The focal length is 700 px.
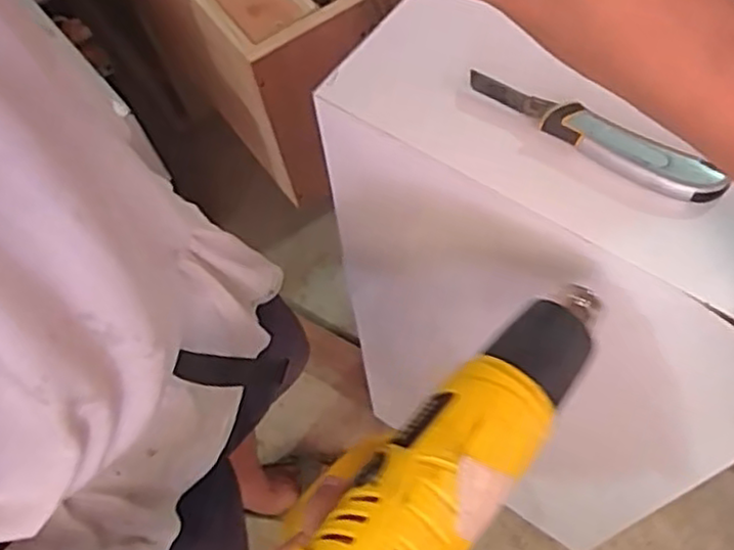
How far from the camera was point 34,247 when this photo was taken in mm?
295

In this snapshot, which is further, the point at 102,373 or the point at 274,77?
the point at 274,77

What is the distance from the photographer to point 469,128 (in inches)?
21.07

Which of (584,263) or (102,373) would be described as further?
(584,263)

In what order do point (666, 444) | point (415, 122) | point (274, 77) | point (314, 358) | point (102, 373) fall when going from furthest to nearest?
point (314, 358) > point (274, 77) > point (666, 444) > point (415, 122) > point (102, 373)

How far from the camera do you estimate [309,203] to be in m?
1.48

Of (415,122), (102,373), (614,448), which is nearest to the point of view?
(102,373)

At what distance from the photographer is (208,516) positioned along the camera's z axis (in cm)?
67.3

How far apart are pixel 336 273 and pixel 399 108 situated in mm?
902

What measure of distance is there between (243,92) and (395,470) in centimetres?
66.3

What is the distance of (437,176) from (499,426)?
212 mm

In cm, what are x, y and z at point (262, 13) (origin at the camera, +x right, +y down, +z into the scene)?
(-12.6, -31.6, 85.7)

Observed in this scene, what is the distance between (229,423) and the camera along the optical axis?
636 millimetres

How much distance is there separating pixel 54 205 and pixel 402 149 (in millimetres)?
302

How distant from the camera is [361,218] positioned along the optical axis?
2.175ft

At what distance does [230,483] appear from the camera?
0.70 meters

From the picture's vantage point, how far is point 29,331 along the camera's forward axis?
1.042 feet

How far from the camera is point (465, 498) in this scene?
38.6 centimetres

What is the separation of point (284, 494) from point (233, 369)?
2.381 ft

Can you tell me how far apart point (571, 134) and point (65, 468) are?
1.305 feet

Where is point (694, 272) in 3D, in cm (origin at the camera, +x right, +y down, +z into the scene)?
(22.0, -0.2, 46.2)

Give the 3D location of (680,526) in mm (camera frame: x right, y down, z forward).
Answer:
(528, 425, 1160)

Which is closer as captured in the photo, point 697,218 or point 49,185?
point 49,185
